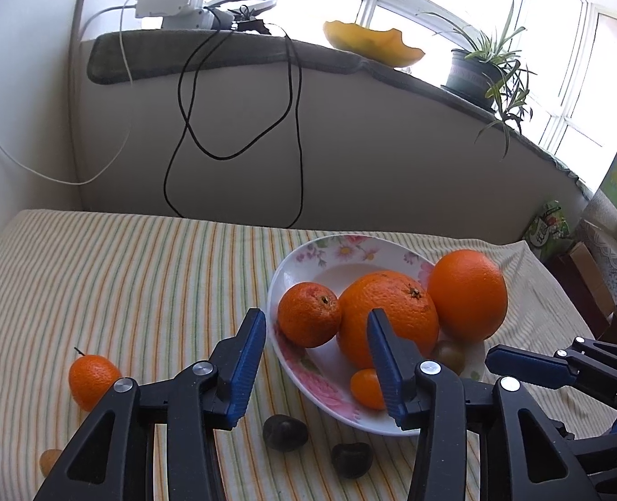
> How far is the floral plate at (x=349, y=251) away from the small orange at (x=308, y=314) (mm)? No need to be exact. Just the number.
105
> How far does the camera sit from the small orange at (x=308, y=314) (mm)? No need to be exact. Just the number.
146
> The spot at pixel (x=295, y=442) or the floral plate at (x=349, y=251): which one is nearer the camera?
spot at pixel (x=295, y=442)
> The spot at pixel (x=226, y=267) and the spot at pixel (x=301, y=315): distance (mm)? No need to be exact. Just the number.
102
> Please determine whether the spot at pixel (x=301, y=315) is closer to the camera than the spot at pixel (x=226, y=267).
yes
> depth of the spot at pixel (x=218, y=153)
[mm] No need to be exact. Just the number.
391
